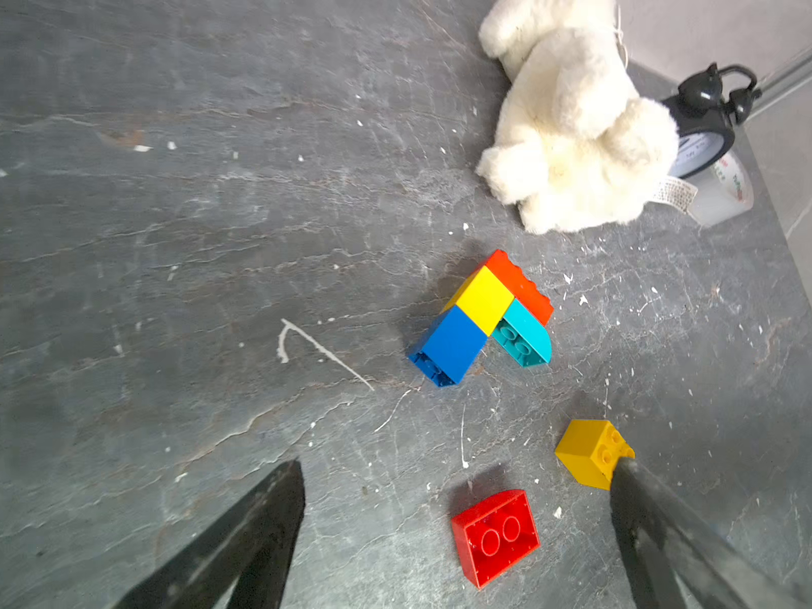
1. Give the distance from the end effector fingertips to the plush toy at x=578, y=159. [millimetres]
261 millimetres
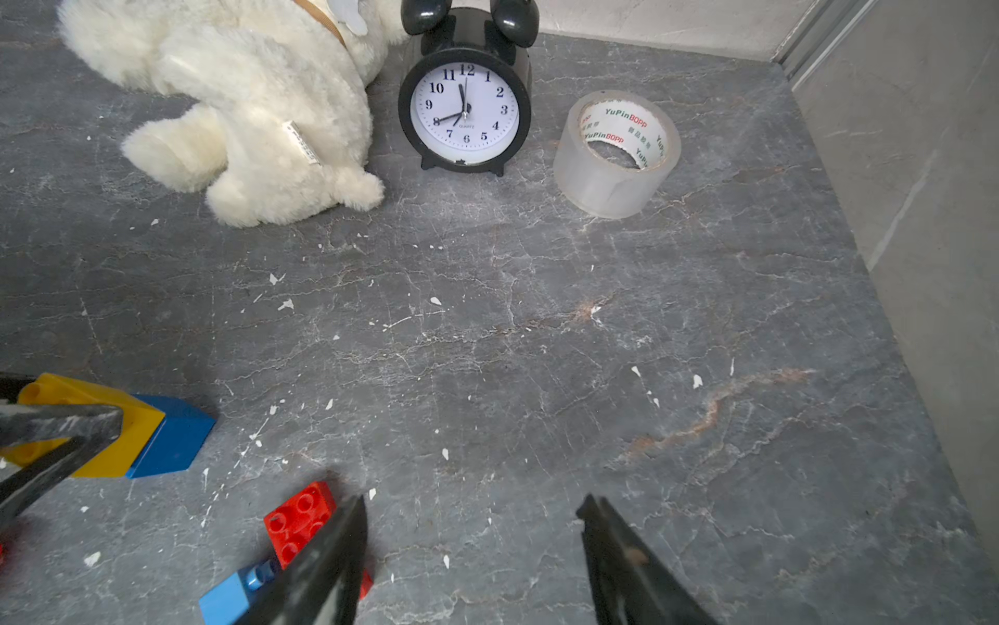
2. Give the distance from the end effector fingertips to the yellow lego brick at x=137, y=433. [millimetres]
189 millimetres
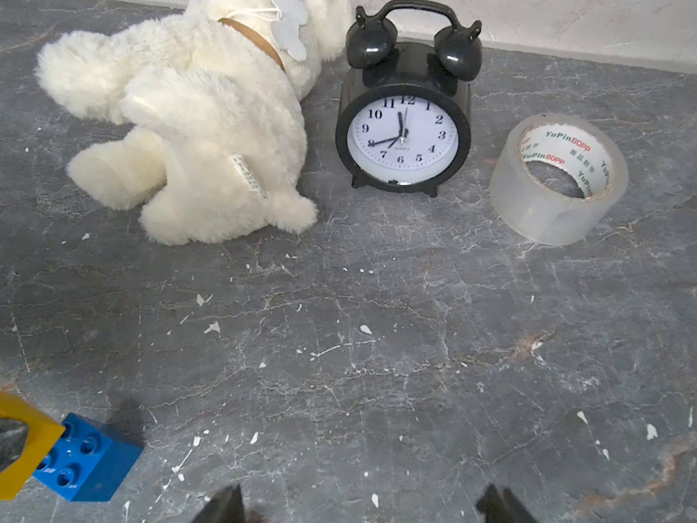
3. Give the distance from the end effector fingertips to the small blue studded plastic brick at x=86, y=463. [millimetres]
187 millimetres
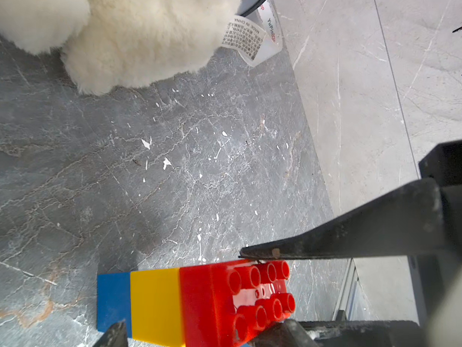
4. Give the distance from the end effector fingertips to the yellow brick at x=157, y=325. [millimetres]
33 millimetres
